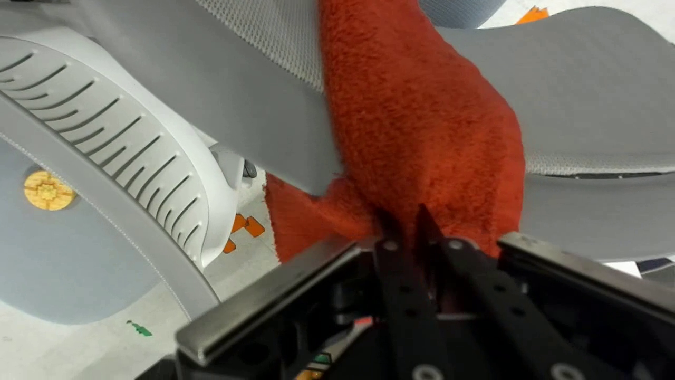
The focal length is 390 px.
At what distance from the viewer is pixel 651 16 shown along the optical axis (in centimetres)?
111.1

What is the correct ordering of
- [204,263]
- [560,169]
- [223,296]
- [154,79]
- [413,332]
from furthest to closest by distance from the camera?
[223,296] > [204,263] > [560,169] > [154,79] > [413,332]

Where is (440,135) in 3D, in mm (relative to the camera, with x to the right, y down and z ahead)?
(42, -22, 155)

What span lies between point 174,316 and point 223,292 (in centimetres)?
19.2

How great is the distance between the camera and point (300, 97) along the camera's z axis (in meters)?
0.17

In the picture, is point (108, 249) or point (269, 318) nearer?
point (269, 318)

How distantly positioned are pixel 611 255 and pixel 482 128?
11.4 centimetres

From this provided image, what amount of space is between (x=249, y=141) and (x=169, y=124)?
0.51 metres

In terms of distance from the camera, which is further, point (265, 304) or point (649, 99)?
point (649, 99)

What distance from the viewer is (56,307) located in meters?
0.74

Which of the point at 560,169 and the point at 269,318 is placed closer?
the point at 269,318

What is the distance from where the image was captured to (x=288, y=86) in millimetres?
164

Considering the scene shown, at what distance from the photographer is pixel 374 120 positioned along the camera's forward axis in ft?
0.52

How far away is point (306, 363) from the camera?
96 mm

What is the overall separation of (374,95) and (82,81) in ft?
1.73

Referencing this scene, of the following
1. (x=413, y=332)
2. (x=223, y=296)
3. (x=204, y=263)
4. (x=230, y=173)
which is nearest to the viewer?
(x=413, y=332)

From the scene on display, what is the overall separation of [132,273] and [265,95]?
28.12 inches

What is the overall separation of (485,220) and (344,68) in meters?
0.09

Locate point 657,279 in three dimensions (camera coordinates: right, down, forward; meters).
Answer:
(0.955, 0.267, 1.154)

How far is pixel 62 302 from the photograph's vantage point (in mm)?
740

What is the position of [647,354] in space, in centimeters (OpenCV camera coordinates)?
(7.5, 4.0, 9.4)

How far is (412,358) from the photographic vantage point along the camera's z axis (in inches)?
3.06

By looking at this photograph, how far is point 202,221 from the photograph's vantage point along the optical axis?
0.63 metres
